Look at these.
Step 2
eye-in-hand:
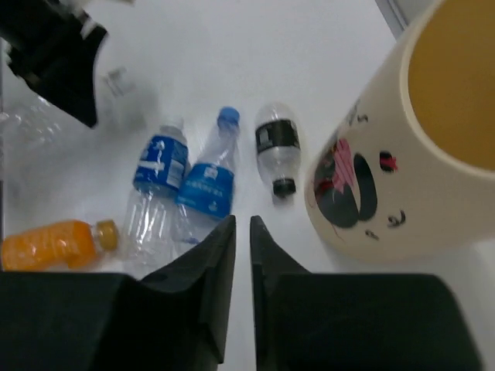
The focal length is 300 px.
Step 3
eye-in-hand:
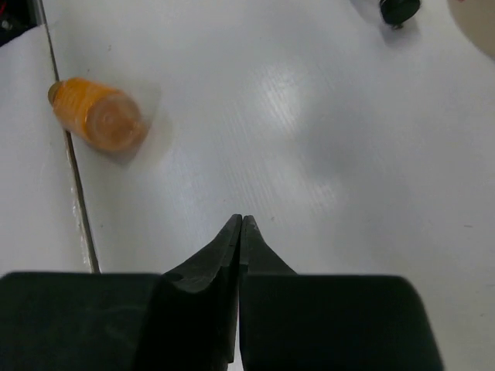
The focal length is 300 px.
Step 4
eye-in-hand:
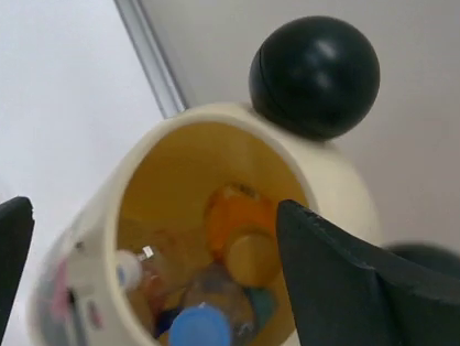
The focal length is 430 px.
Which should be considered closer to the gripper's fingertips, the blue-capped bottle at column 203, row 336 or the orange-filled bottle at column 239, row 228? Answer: The blue-capped bottle.
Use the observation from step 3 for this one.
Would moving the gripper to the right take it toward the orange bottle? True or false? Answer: False.
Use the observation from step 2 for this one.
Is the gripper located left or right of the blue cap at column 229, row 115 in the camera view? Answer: Right.
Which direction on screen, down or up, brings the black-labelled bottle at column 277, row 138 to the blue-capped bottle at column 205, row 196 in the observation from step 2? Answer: Down.
